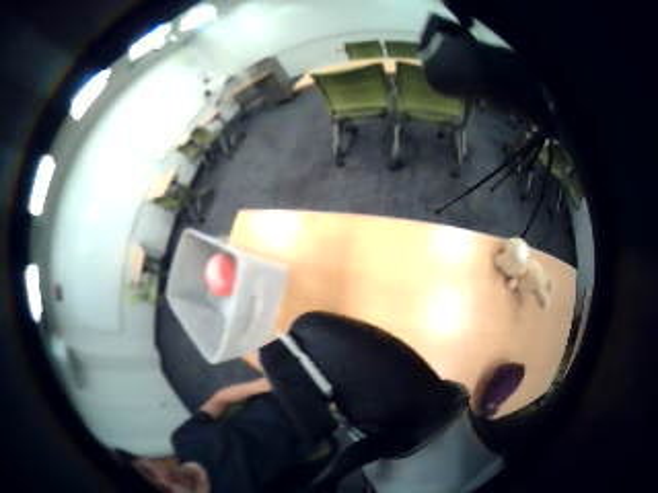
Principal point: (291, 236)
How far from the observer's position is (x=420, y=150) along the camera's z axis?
936 mm

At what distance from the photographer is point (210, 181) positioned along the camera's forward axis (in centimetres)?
218.3

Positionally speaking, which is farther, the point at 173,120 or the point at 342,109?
the point at 173,120

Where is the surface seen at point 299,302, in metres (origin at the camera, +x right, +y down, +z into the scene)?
(0.017, 0.166, 0.374)

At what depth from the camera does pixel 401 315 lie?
266 mm

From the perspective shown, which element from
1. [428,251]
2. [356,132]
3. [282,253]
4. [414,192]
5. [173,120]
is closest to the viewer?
[428,251]

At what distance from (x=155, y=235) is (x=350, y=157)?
2924mm

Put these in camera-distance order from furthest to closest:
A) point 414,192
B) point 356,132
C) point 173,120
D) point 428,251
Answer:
point 173,120, point 356,132, point 414,192, point 428,251

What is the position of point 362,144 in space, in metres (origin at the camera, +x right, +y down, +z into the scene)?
(0.619, -0.802, 1.208)

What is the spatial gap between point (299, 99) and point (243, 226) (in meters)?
2.604

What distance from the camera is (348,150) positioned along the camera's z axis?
1256 mm

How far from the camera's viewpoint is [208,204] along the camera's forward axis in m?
1.983

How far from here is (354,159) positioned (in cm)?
120.1

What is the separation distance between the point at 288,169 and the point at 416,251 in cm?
142.4

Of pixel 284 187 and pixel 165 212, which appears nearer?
pixel 284 187

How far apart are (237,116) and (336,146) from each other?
2.844m

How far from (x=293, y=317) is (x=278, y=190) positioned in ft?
4.177

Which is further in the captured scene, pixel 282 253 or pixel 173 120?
pixel 173 120

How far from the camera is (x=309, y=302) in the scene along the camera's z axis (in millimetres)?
364

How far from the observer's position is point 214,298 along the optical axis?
49.4 cm

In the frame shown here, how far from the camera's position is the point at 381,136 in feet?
3.770

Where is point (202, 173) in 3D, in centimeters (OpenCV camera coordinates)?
(-158.2, -110.4, 246.9)

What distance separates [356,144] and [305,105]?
4.186ft
